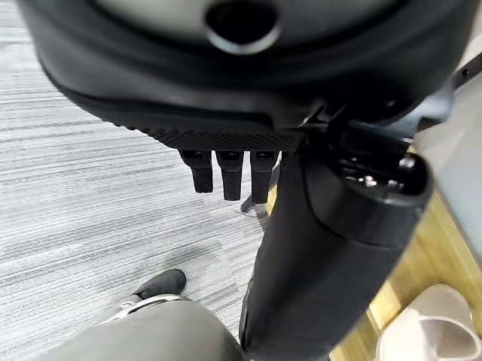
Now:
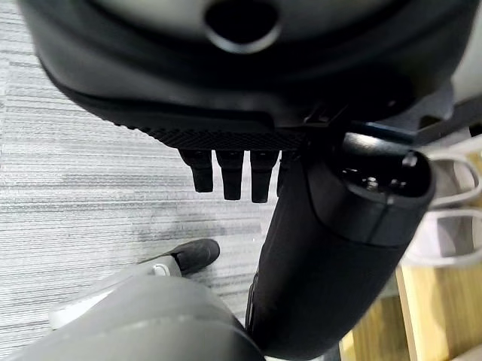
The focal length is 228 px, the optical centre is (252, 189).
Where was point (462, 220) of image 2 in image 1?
hidden
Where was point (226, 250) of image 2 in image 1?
[191, 275]
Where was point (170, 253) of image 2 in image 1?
[133, 294]
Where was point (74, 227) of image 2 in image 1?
[27, 296]
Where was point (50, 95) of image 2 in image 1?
out of view
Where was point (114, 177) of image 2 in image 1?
[58, 236]
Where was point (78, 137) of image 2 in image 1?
[13, 206]
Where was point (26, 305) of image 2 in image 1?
out of view
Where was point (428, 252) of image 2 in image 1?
hidden
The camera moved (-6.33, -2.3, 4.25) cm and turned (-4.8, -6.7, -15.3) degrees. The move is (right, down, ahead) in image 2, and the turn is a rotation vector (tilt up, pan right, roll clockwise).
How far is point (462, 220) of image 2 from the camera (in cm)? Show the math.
Match in image 1: hidden, so can't triangulate
Estimated depth: about 34.7 cm
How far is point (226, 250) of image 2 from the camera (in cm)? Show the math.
Match in image 1: (191, 275)
Lens distortion: small
With the camera's turn undone = (191, 275) rotated by (4.8, 6.7, 15.3) degrees = (203, 237)
Parallax in x = 203 - 226 = -23 px
Pixels from centre = 203 - 252 = -49 px
Depth = (focal length * move right - pixels from centre * move ahead) / parallax = (228 * (-6.33) - (-49) * 4.25) / (-23) = (-1443.24 - (-208.25)) / (-23) = -1234.99 / (-23) = 53.7 cm
